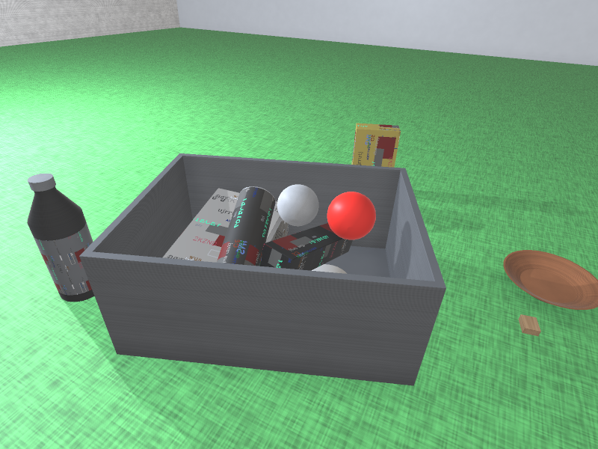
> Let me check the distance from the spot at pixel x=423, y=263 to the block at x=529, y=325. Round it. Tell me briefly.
Straight line: 25 cm.
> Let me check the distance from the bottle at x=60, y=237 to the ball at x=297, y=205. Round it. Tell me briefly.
Straight line: 34 cm.
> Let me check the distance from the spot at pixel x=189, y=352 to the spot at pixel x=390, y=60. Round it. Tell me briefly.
Straight line: 256 cm.
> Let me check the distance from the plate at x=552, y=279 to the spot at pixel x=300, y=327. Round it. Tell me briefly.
Straight line: 50 cm.
